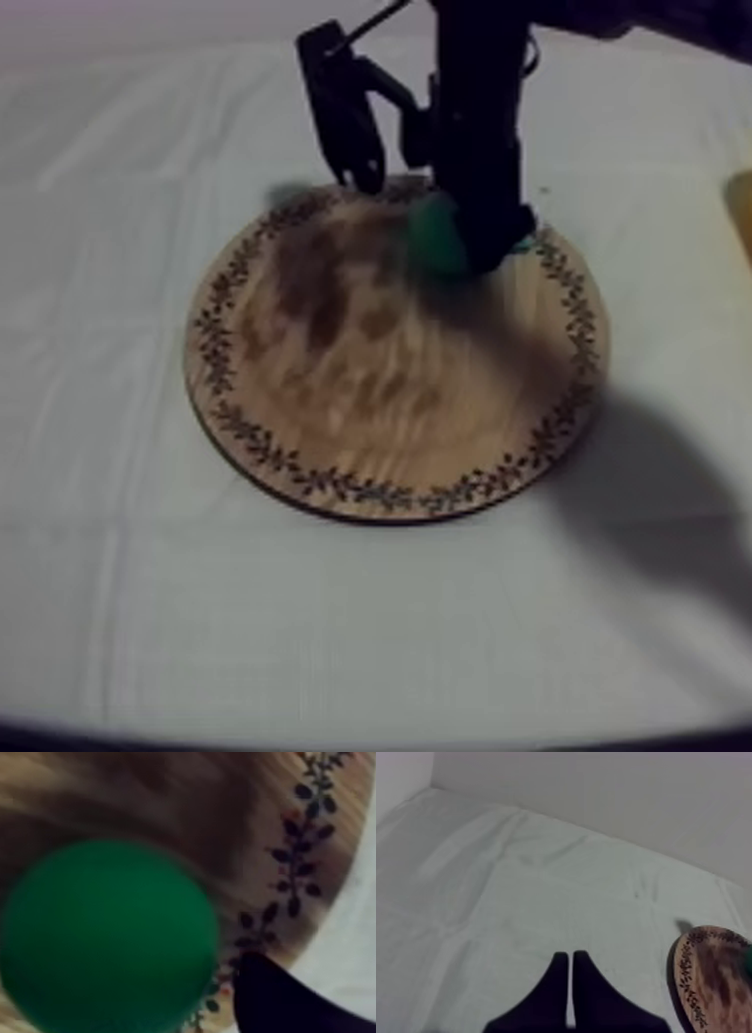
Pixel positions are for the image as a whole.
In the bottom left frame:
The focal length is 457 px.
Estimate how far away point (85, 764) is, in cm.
14.3
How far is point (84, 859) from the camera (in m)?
0.118
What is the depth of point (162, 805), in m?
0.149
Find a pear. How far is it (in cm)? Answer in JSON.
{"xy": [107, 945], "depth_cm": 11.0}
